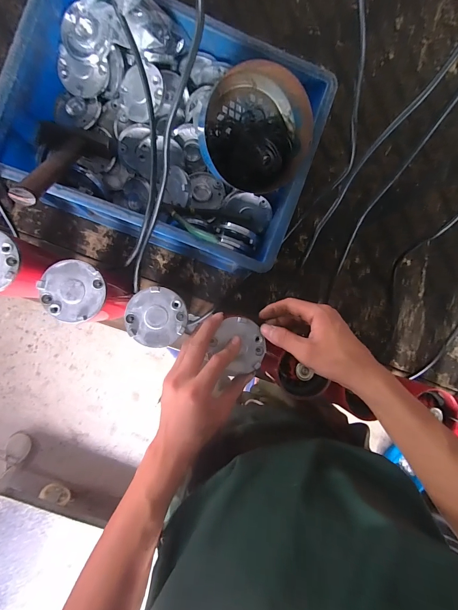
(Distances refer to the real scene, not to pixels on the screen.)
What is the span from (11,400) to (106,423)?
1.354ft

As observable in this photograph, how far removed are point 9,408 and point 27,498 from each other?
37.2 cm

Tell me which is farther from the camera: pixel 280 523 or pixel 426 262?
pixel 426 262

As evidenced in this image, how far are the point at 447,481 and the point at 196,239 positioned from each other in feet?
1.264

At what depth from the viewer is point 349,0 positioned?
1.869 ft

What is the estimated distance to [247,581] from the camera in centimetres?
23.2

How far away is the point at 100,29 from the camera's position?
413 mm

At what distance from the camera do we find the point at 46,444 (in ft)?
4.318

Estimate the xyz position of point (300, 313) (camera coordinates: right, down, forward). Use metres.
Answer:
(0.087, 0.010, 0.361)

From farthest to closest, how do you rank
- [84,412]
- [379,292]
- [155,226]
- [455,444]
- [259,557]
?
[84,412]
[379,292]
[155,226]
[455,444]
[259,557]

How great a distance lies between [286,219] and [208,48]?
10.64 inches

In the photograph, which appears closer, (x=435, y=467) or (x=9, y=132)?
(x=435, y=467)

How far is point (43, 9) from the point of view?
38.6 cm

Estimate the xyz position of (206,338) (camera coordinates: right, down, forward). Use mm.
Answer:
(-27, 40, 357)

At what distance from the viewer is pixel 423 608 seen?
0.196 meters

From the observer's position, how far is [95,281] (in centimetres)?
36.5

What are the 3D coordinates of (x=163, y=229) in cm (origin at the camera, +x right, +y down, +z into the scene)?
(-8.8, -10.1, 40.1)

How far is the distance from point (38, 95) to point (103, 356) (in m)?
1.091

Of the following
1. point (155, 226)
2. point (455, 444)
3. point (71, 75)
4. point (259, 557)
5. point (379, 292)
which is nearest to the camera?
point (259, 557)

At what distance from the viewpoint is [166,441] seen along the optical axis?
0.346m

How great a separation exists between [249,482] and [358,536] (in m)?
0.108

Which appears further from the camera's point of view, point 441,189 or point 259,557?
point 441,189

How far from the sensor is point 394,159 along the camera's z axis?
58.2 cm
